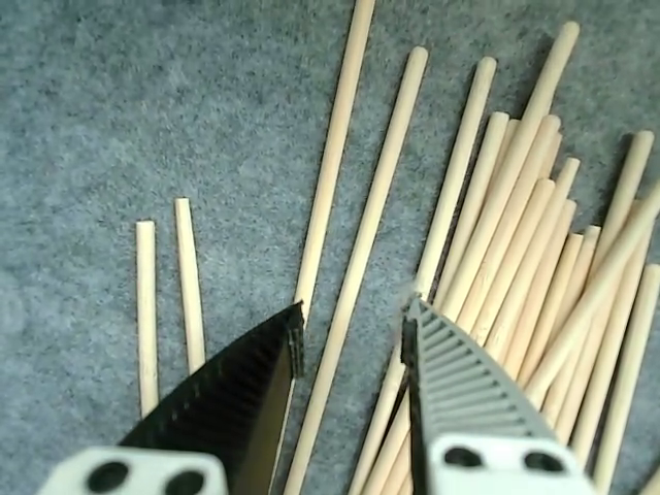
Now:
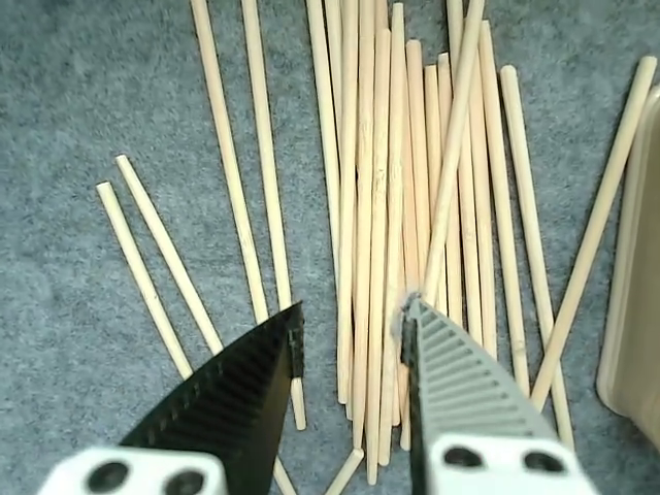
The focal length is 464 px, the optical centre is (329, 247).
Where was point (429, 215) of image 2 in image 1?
hidden
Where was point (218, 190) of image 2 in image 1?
[282, 277]
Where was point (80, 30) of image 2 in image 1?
[195, 38]
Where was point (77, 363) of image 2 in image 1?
[17, 416]
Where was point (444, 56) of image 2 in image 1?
[597, 229]
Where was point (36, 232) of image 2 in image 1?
[32, 245]
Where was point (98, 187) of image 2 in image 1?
[139, 224]
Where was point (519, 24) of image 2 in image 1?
out of view
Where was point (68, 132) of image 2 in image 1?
[127, 145]
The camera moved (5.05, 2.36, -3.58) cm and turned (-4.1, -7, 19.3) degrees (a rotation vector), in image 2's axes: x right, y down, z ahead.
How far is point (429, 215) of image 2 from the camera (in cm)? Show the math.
In image 1: hidden, so can't triangulate
Depth ~ 18.5 cm
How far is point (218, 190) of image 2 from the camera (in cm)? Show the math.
In image 1: (282, 277)
Lens distortion: small
Corrected for the turn = (282, 277) rotated by (4.1, 7, -19.3) degrees = (345, 249)
Shift in x = 345 - 218 = 127 px
Pixels from centre = 345 - 329 = 16 px
Depth = (focal length * move right - pixels from centre * move ahead) / shift = (464 * 5.05 - 16 * (-3.58)) / 127 = (2343.2 - (-57.28)) / 127 = 2400.48 / 127 = 18.9 cm
